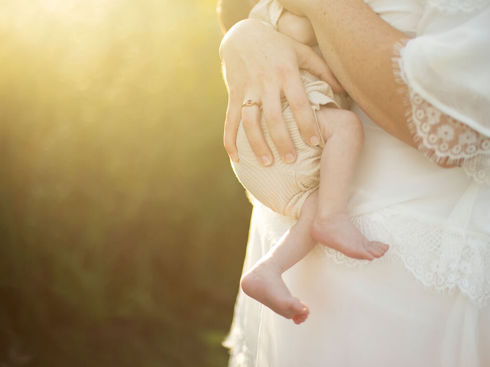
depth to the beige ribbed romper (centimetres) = 60.9
